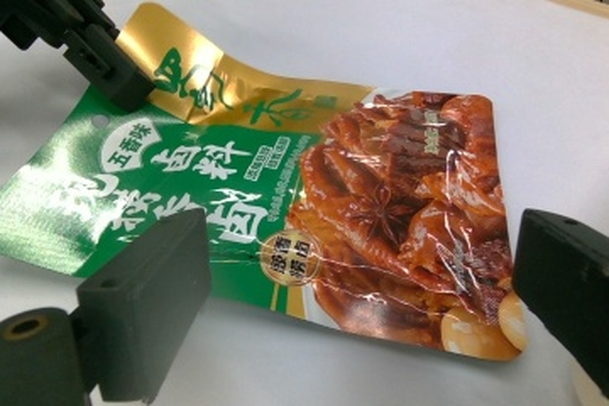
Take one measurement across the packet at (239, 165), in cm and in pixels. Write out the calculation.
Actual span: about 22.8 cm
Endpoints: (60, 129), (504, 220)
Apparent span = sqrt((504 - 60)^2 + (220 - 129)^2) = 453 px
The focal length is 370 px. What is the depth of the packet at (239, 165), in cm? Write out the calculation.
Depth = focal length * actual span / apparent span = 370 * 22.8 / 453 = 18.6 cm
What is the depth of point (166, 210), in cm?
16.5
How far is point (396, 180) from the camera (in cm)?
17.9
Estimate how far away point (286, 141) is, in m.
0.198
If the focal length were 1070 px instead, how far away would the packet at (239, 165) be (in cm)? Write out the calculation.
Depth = focal length * actual span / apparent span = 1070 * 22.8 / 453 = 53.9 cm
